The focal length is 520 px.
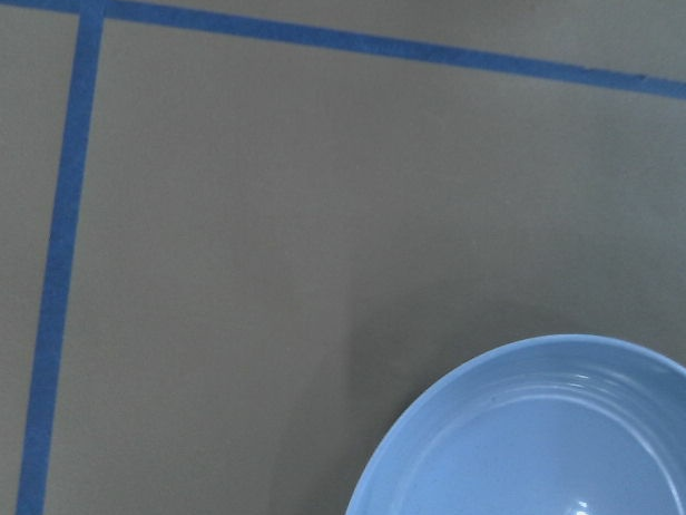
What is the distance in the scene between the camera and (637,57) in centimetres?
26.5

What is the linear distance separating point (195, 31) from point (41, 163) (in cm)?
8.6

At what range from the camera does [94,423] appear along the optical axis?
0.205m

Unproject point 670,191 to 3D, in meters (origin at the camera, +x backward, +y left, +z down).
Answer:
(-0.259, -0.164, -0.033)

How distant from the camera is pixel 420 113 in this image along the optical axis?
242 mm

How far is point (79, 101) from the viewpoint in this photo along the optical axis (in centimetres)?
21.7

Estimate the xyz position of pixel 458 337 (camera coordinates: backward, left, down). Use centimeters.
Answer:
(-23.3, -5.2, 3.6)

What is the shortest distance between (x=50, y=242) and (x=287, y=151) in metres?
0.105

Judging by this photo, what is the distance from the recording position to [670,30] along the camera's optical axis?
27.1cm

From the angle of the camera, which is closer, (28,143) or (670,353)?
(28,143)

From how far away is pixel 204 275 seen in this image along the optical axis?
0.218m

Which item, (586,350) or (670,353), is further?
(670,353)

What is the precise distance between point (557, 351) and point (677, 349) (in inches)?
3.18

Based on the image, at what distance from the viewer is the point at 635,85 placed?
0.863 feet

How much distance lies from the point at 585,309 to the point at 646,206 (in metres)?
0.062

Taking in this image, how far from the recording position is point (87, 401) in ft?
0.675

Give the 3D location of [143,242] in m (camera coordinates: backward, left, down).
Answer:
(-0.216, 0.083, -0.006)

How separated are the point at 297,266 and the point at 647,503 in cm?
18.6

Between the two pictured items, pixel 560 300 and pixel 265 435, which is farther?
pixel 560 300

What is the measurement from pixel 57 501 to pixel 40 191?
0.405 ft

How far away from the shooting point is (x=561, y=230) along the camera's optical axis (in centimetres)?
24.7
